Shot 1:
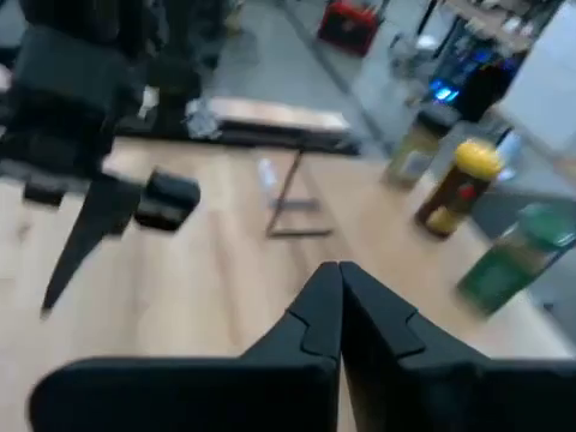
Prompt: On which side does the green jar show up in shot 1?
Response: right

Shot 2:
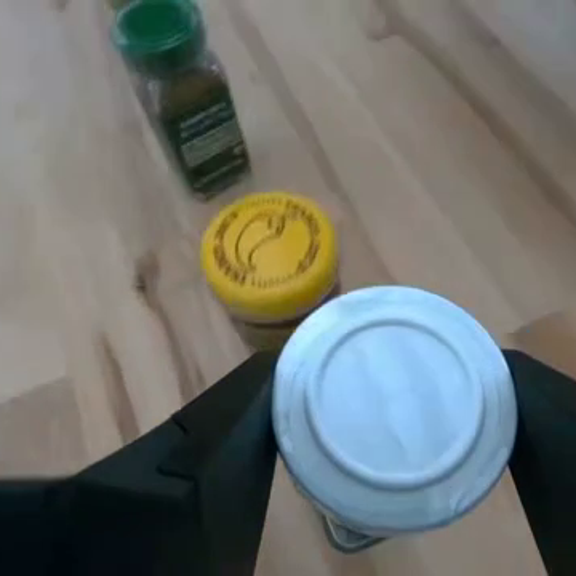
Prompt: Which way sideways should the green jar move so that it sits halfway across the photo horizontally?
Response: right

